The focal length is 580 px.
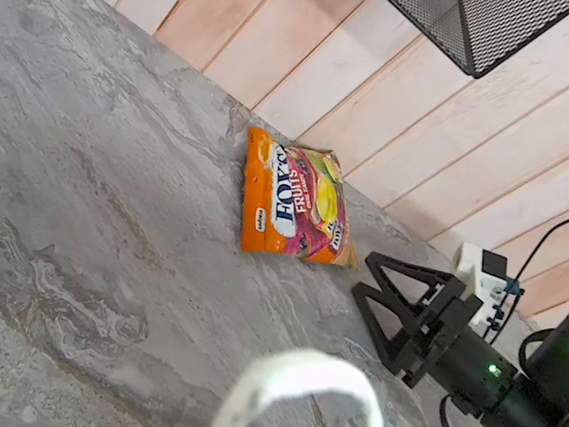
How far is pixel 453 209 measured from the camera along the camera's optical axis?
74.3cm

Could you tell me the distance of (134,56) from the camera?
22.31 inches

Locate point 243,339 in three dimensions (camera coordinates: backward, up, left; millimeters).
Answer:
(-520, -101, 40)

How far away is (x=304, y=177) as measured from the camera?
607mm

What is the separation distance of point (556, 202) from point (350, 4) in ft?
1.126

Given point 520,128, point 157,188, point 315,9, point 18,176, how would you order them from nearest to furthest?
point 18,176
point 157,188
point 315,9
point 520,128

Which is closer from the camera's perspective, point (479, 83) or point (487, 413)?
point (487, 413)

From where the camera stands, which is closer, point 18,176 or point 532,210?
point 18,176

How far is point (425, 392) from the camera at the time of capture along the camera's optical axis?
65.5cm

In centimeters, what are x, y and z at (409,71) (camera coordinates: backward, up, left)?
(-60.9, 14.0, -12.5)

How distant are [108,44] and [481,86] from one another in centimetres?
38.3

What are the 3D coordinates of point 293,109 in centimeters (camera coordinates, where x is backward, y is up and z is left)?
(-65.5, 11.2, -0.6)

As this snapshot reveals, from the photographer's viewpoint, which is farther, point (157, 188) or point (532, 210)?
point (532, 210)

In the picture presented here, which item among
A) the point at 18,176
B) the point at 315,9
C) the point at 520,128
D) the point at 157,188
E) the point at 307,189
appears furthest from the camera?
the point at 520,128

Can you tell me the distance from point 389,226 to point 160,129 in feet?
1.072

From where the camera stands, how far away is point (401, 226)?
0.759 meters

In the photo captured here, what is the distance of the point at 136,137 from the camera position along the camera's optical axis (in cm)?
52.5

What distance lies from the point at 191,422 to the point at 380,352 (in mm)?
235

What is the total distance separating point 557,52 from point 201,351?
424mm

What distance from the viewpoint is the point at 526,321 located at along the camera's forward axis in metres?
0.870

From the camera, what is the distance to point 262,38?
23.27 inches

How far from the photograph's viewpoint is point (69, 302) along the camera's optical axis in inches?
16.60

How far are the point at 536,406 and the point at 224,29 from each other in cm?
42.8
